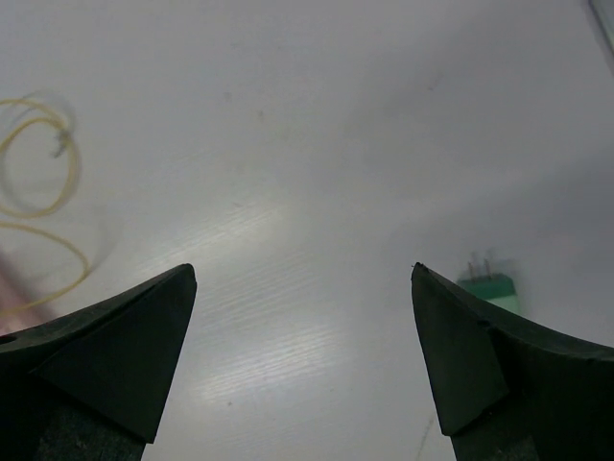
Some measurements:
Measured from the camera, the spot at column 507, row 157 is 11.7 in away.
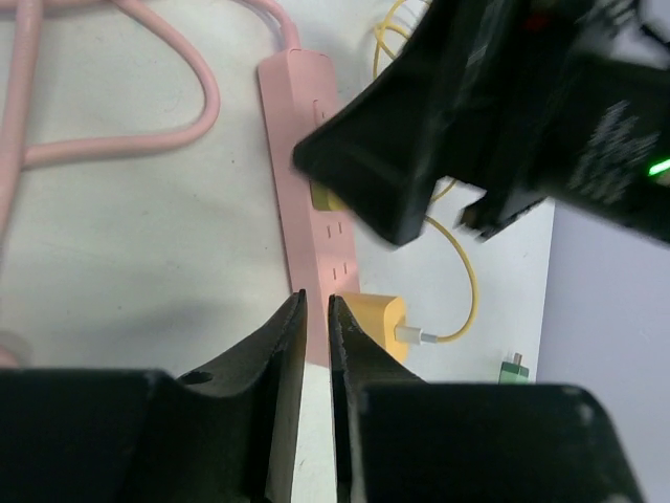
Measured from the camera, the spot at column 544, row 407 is 1.3 in away.
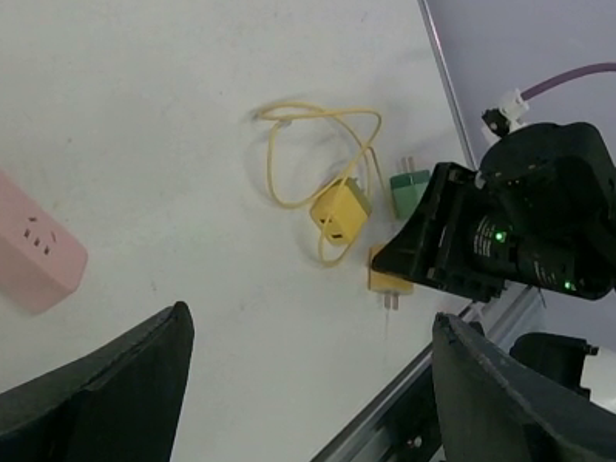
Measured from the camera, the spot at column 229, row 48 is 18.8 in away.
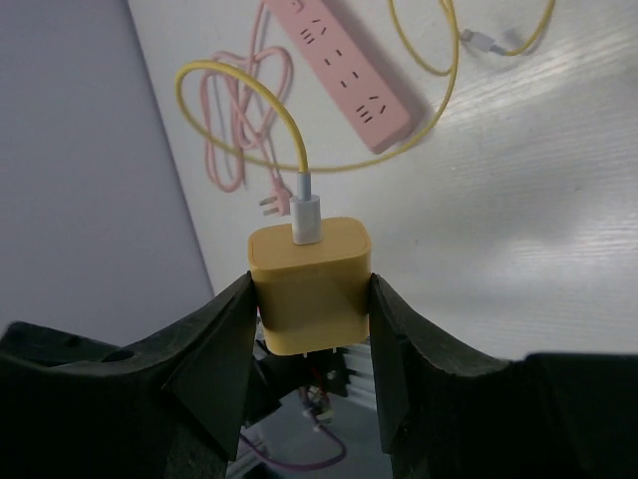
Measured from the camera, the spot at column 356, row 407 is 20.7 in away.
